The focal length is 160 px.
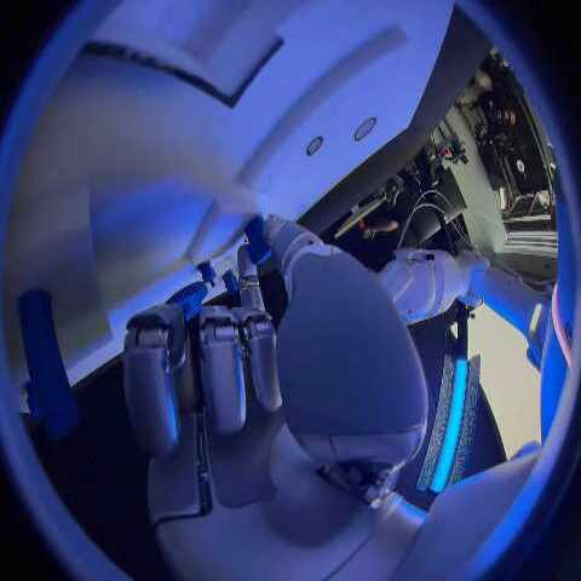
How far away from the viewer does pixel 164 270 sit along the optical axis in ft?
0.336

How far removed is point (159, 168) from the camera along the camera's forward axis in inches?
1.79

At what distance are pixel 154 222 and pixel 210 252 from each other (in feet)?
0.195

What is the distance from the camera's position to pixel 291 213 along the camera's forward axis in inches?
6.92

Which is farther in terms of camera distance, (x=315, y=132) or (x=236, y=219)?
(x=236, y=219)

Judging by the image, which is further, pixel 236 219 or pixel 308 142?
pixel 236 219

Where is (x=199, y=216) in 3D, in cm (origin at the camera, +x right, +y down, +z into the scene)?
(-5.2, -3.6, 8.7)

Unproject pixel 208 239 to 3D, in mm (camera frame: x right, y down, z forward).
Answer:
(-54, -29, 105)

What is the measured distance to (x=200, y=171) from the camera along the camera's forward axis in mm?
62

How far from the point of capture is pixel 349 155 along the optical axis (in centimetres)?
12.5

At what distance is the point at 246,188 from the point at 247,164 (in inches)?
0.62

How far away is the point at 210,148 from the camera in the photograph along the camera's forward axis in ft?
0.182

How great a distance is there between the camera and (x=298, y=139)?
7.4 centimetres

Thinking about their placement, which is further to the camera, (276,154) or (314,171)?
(314,171)

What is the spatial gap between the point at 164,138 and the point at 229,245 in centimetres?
10.0

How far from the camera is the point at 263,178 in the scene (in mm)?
87

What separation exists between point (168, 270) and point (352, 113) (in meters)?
0.153

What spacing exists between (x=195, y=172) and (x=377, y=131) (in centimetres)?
14.8

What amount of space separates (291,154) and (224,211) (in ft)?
0.160

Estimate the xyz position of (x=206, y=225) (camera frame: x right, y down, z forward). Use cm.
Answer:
(-5.1, -3.3, 9.5)

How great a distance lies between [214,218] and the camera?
9.2 cm
